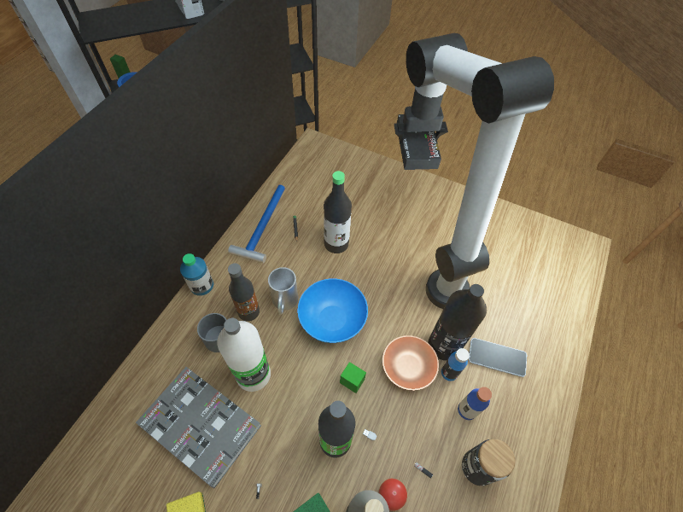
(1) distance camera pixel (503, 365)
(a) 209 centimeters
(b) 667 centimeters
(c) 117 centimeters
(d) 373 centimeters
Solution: c
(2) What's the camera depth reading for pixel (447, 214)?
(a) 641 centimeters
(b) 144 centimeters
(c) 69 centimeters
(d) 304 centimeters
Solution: b
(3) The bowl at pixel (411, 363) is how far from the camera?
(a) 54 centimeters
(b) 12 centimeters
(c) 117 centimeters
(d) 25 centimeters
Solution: c
